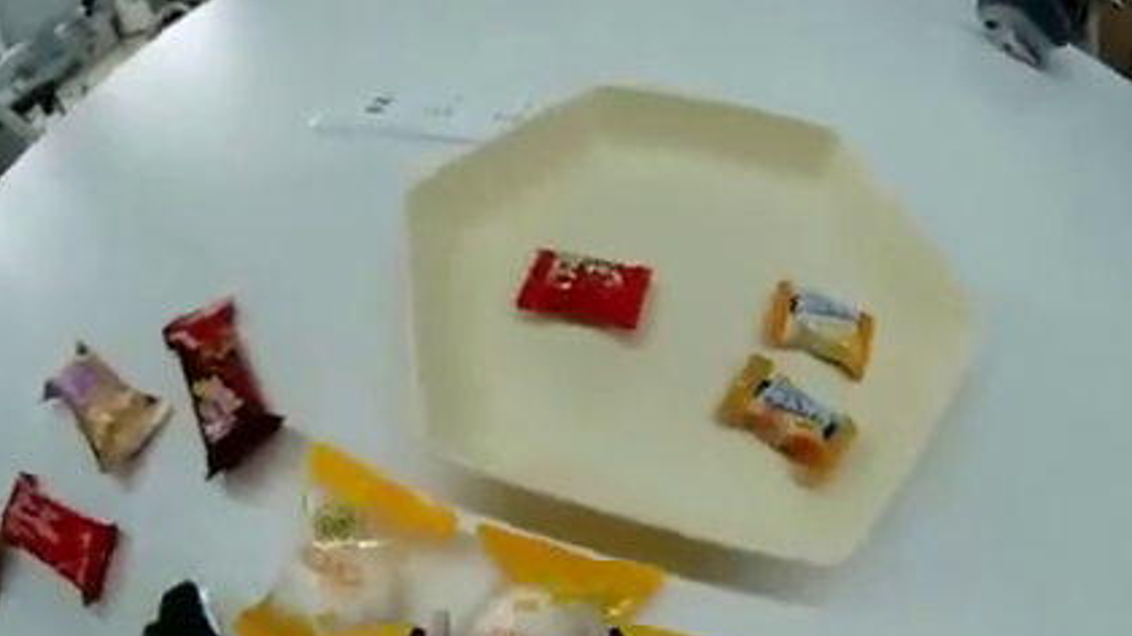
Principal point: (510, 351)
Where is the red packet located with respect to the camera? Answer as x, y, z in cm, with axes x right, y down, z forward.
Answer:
2.3, -2.7, 19.9
